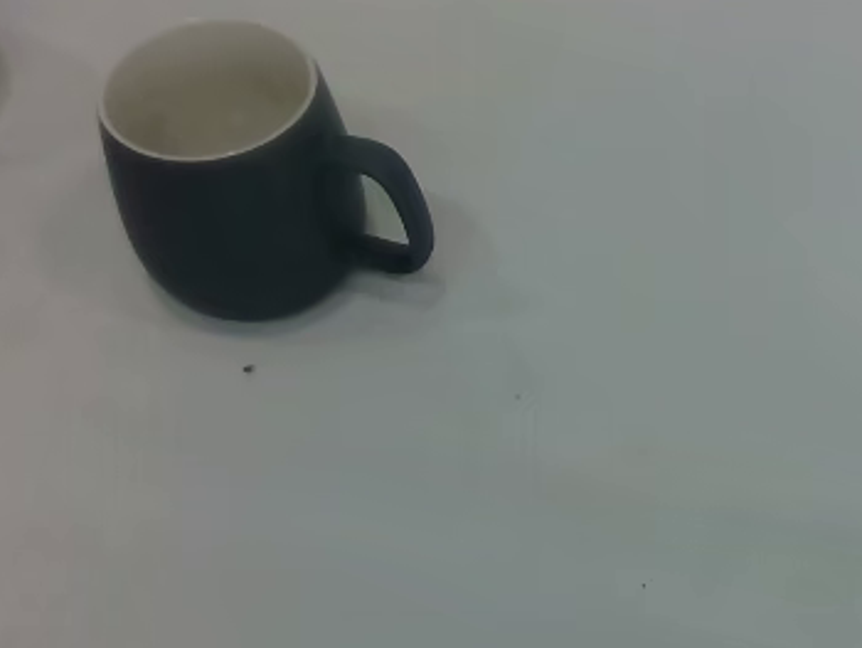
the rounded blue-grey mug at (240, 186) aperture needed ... 9.1 centimetres
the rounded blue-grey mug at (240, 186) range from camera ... 54.2 centimetres
